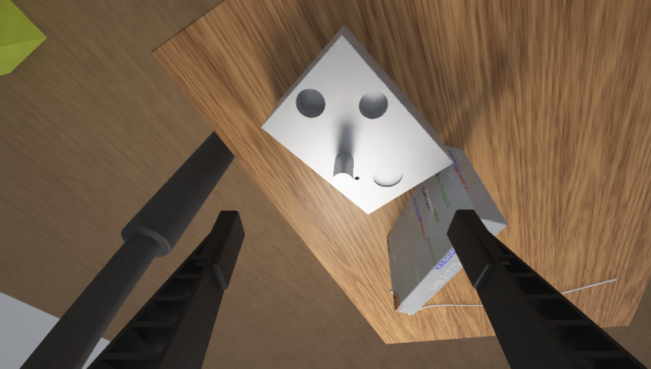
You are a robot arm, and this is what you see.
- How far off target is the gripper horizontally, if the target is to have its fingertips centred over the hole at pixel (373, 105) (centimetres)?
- about 2cm
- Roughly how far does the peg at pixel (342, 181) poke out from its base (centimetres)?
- about 4cm
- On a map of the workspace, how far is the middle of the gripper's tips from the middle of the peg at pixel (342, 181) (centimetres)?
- about 6cm
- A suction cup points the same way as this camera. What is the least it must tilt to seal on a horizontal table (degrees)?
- about 39 deg
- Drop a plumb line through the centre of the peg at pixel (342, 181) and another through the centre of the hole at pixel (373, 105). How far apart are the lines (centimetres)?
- about 7cm
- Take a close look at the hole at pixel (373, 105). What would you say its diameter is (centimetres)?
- about 3cm
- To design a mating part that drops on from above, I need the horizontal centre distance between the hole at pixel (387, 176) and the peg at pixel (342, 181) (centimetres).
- about 5cm
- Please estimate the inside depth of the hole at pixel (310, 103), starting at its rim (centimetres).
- about 2cm
